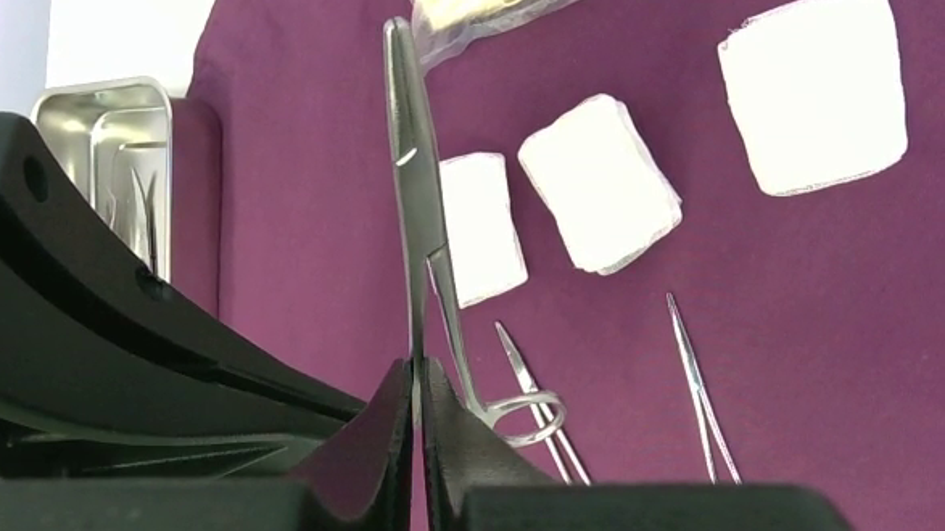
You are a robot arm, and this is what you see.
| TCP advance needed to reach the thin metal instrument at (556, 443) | 63 millimetres |
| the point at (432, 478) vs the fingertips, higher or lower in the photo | Lower |
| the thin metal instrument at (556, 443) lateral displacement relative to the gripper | Right 67 millimetres |
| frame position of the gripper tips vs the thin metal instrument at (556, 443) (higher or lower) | Higher |
